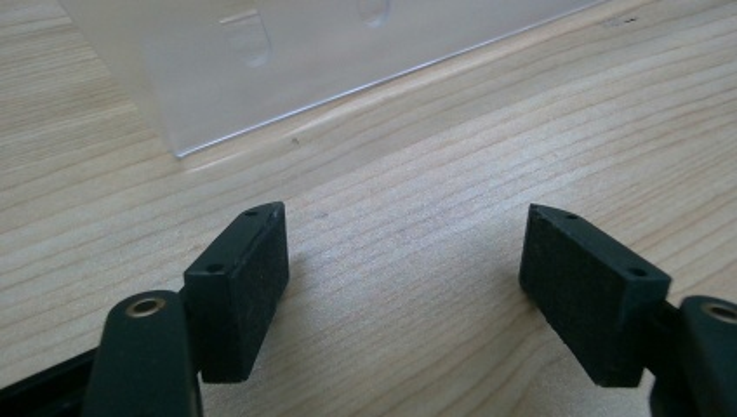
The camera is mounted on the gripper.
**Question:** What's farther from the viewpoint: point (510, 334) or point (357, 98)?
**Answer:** Point (357, 98)

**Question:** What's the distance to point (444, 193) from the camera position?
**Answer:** 12.1 cm

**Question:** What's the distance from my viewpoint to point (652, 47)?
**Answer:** 15.5 cm

